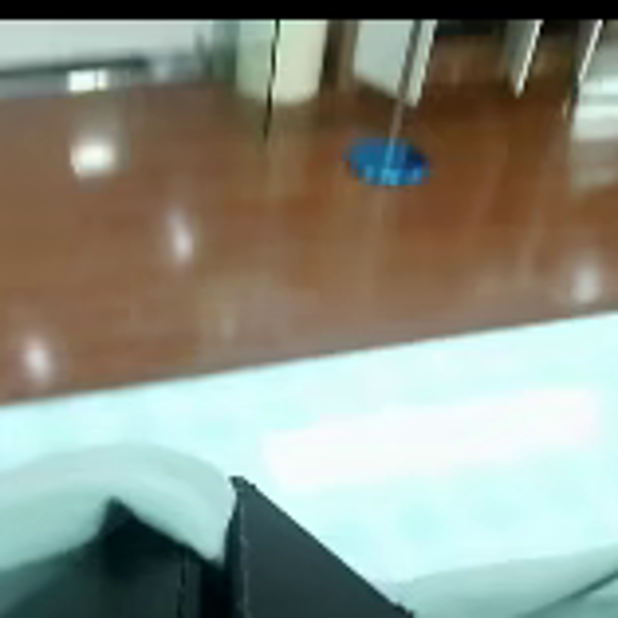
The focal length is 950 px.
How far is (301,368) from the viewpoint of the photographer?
3.411 feet

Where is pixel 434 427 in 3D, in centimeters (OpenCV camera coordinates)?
(13.1, 12.4, 99.6)

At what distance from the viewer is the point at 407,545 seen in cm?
87.2

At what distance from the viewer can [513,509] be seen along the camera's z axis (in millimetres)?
919

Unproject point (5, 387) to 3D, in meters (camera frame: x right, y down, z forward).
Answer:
(-0.320, 0.083, 0.974)

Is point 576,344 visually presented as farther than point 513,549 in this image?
Yes

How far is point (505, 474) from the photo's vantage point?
954 millimetres

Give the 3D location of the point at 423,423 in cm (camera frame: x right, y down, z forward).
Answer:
(11.9, 12.0, 99.7)

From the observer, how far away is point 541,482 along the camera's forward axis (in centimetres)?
95.2

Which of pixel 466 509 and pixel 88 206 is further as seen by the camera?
pixel 88 206

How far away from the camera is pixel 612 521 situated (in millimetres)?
920

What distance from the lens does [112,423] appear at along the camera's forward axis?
0.94 m

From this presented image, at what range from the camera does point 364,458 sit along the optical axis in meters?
0.95

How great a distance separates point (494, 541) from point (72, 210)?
69.9 centimetres

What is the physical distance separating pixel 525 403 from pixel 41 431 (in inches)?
20.20

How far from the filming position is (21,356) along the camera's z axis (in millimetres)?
1014

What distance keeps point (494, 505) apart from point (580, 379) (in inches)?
8.94

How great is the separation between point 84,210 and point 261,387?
0.41 metres

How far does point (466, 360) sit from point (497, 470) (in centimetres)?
16.0

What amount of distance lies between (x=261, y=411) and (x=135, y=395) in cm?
13.3
